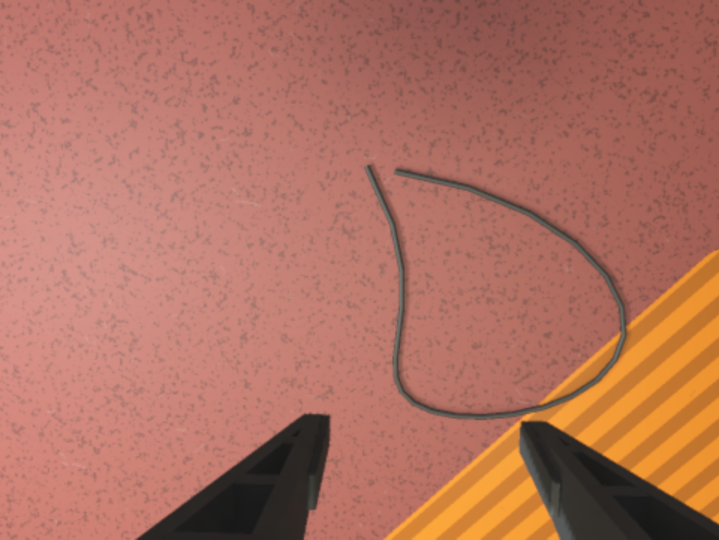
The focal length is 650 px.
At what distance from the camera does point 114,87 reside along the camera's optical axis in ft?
1.281

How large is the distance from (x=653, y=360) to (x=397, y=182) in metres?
0.191

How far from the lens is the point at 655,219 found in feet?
1.226

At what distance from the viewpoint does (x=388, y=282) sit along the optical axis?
396 millimetres

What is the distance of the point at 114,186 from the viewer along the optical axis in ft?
1.318

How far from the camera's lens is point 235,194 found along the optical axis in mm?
395

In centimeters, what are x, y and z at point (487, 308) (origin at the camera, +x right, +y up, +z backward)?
(7.9, -2.3, -39.3)

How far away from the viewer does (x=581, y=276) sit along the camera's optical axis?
15.13 inches

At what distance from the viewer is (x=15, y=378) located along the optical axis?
0.433m

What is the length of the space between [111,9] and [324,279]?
20.0 cm

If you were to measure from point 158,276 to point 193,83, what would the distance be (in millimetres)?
120

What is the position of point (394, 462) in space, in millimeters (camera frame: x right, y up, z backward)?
(23, -125, -418)

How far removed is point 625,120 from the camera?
0.365m

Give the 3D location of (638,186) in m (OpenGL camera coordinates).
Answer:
(0.163, 0.049, -0.371)

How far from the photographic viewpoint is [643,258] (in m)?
0.379

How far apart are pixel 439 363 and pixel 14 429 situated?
28.6cm
